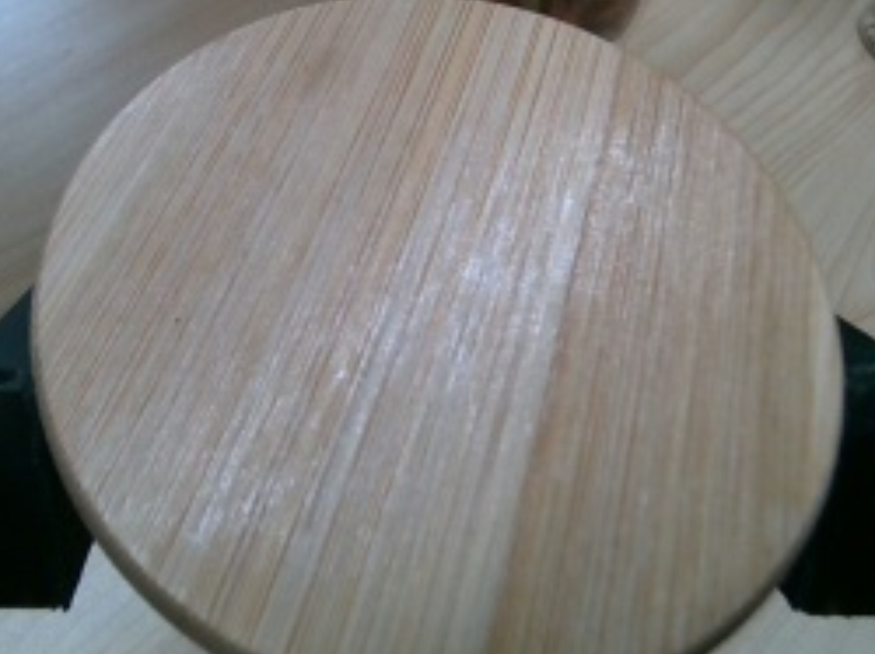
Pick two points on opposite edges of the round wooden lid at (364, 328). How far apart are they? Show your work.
Actual size ≈ 7.6 cm
Edges: (33, 328), (834, 328)
Size in pixels = 834 - 33 = 801 px
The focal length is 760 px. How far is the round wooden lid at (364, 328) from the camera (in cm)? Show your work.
Distance from the camera = focal length * actual size / size in pixels = 760 * 7.6 / 801 = 7.2 cm
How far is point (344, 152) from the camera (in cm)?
8.4
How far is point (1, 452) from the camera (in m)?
0.077
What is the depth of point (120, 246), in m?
0.077
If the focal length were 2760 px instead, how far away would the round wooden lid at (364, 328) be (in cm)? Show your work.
Distance from the camera = focal length * actual size / size in pixels = 2760 * 7.6 / 801 = 26.2 cm
